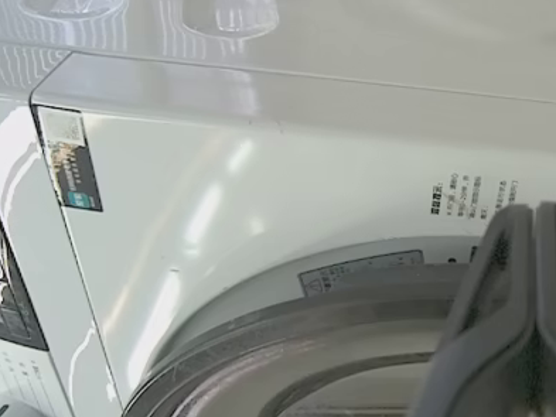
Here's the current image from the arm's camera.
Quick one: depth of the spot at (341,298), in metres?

Depth: 0.395 m.

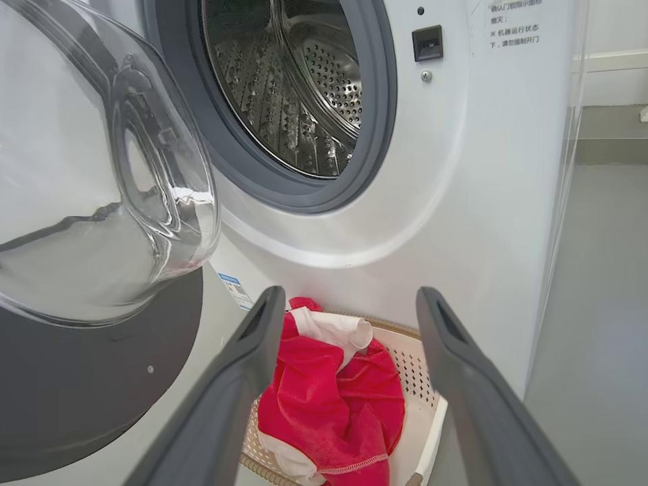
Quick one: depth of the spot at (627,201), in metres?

Depth: 0.721 m.

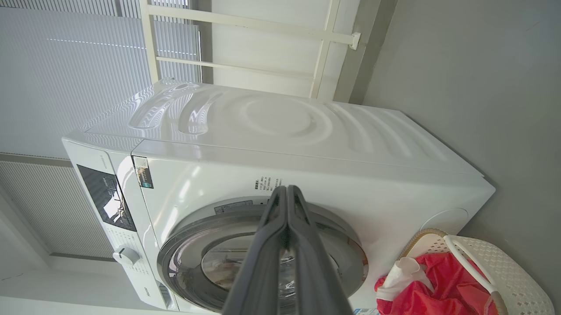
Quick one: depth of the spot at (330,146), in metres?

Depth: 0.449 m.

